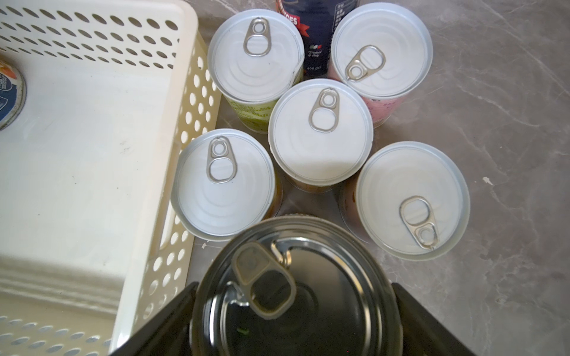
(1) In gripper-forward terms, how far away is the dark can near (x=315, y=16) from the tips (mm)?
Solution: 124 millimetres from the fingertips.
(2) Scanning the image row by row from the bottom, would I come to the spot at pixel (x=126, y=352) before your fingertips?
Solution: Yes.
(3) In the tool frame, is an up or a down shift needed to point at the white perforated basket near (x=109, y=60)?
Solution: It's up.
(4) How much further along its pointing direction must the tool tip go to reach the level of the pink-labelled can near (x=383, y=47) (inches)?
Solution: Looks like 4.6 inches.
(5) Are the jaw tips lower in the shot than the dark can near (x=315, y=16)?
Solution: Yes.
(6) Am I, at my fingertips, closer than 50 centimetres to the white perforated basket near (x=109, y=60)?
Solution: Yes.
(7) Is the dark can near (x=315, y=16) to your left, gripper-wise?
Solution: No.
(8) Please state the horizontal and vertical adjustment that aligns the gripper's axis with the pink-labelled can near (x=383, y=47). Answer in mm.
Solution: It's 68 millimetres to the right and 104 millimetres up.
